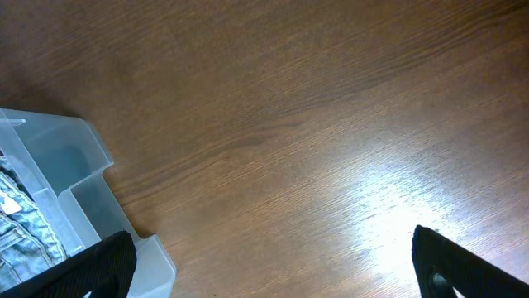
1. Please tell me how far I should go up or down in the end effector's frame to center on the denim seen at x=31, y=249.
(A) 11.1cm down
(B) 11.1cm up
A
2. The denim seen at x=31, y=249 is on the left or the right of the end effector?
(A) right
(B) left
B
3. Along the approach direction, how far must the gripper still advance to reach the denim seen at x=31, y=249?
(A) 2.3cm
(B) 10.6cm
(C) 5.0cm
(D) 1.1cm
B
